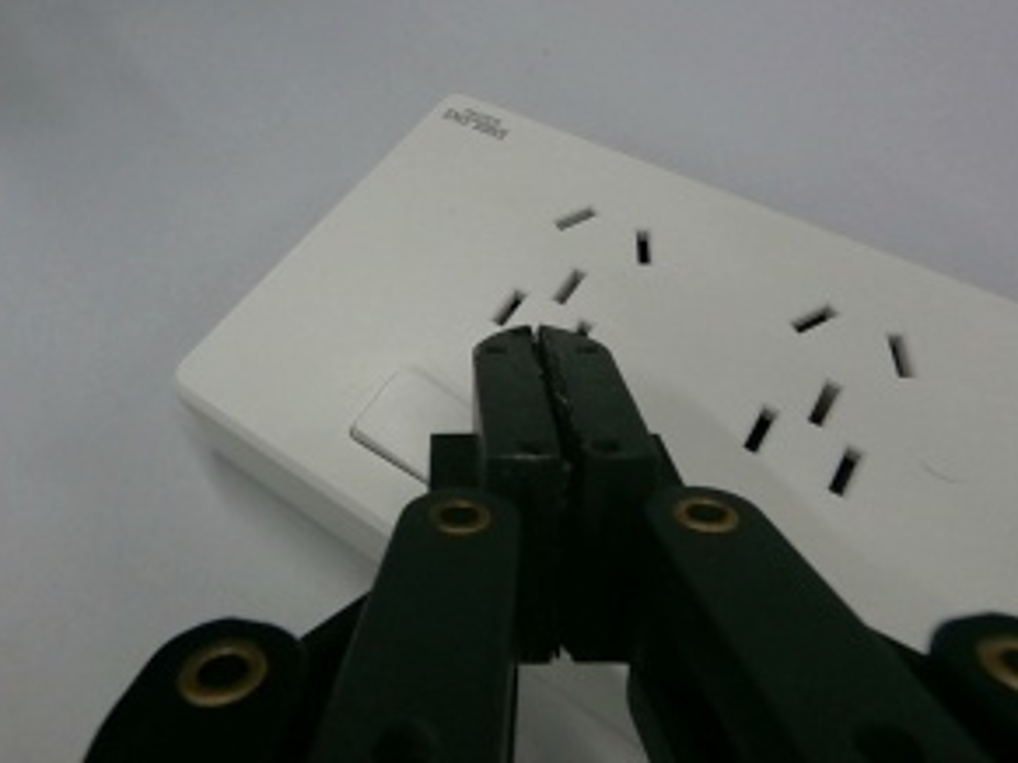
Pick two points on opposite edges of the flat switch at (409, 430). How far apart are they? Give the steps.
Physical size: about 1.4 cm
Opposite edges: (388, 462), (439, 387)
Apparent size = sqrt((439 - 388)^2 + (462 - 387)^2) = 91 px
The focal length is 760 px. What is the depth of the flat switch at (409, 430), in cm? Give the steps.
Depth = focal length * physical size / apparent size = 760 * 1.4 / 91 = 11.7 cm
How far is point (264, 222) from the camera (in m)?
0.18
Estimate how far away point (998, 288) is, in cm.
15.1
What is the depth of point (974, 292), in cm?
12.2
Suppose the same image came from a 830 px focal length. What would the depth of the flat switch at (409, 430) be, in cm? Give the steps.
Depth = focal length * physical size / apparent size = 830 * 1.4 / 91 = 12.8 cm
